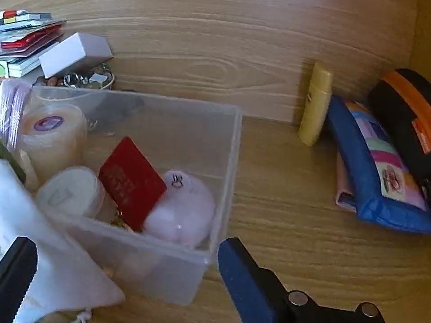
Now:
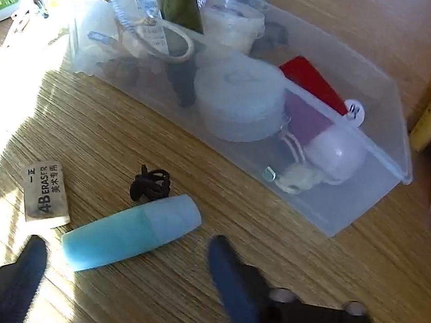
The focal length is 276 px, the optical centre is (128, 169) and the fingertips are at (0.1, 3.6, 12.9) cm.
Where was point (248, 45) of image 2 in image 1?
[69, 152]
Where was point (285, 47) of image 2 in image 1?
[126, 121]
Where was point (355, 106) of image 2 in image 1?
[178, 176]
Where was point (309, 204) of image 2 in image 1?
[157, 283]
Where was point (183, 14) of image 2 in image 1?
[3, 153]
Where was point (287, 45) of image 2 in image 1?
[126, 119]
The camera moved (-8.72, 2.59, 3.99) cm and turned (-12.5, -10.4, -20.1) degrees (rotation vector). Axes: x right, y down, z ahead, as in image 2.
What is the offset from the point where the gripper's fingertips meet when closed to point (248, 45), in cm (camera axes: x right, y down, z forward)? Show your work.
Match in image 1: (69, 152)
Lens distortion: too large to triangulate
Depth ~ 19.3 cm
Right of the camera ~ 9.8 cm
Down from the camera ~ -10.1 cm
From the fingertips = (right, down, depth) - fingertips = (9.8, -10.1, 19.3) - (0.1, 3.6, 12.9) = (9.7, -13.7, 6.4) cm
Is that point where the fingertips would close? no
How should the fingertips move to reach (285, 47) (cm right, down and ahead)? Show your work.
Match in image 1: (126, 121)
Lens distortion: too large to triangulate
Depth ~ 22.6 cm
Right of the camera ~ 16.0 cm
Down from the camera ~ -12.4 cm
From the fingertips = (right, down, depth) - fingertips = (16.0, -12.4, 22.6) - (0.1, 3.6, 12.9) = (15.9, -16.0, 9.7) cm
Is that point where the fingertips would close? no
